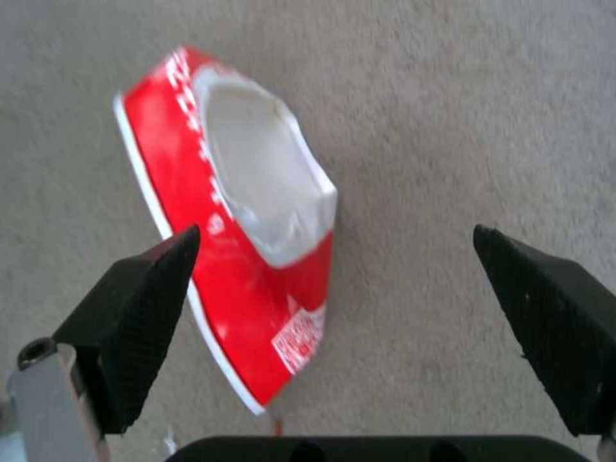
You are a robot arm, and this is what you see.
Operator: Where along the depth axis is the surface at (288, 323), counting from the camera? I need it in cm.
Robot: 19.0cm
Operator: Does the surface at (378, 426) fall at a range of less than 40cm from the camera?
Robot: yes
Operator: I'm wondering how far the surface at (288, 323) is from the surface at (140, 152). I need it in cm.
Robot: 12.4cm
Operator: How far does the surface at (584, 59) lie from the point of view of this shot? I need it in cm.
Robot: 24.1cm
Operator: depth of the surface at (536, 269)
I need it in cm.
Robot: 8.8cm
